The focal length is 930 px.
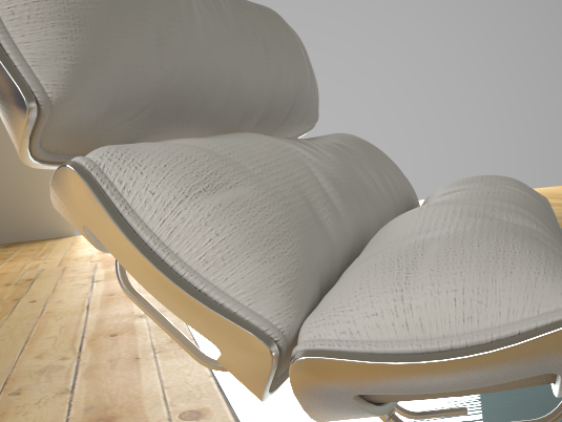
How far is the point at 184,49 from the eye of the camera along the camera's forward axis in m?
0.50

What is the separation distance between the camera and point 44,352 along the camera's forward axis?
2064mm

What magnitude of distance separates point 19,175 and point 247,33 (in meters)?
5.38

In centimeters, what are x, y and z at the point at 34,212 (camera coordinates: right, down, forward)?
(-154, 1, 582)

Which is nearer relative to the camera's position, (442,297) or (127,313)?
(442,297)

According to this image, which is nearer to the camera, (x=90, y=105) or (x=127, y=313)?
(x=90, y=105)

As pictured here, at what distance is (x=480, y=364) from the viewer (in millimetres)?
354

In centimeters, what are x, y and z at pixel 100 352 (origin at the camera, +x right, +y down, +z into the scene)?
(-38, 30, 201)

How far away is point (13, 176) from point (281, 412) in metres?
4.71

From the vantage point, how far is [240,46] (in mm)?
627

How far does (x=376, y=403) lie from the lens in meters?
0.44

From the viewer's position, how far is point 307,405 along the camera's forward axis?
1.29 ft

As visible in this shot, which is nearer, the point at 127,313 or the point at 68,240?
the point at 127,313

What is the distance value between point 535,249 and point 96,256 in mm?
4024

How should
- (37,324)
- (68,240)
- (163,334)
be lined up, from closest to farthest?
(163,334) → (37,324) → (68,240)

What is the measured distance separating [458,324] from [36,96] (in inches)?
7.8

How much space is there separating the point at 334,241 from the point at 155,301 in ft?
7.41

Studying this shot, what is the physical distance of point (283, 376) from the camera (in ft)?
1.48

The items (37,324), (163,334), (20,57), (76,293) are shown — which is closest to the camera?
(20,57)

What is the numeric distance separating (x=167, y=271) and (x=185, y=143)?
0.08m

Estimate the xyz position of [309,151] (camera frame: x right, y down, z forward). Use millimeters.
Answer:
(17, -36, 565)

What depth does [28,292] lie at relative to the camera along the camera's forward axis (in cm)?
317

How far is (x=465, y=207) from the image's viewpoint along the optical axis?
1.51ft
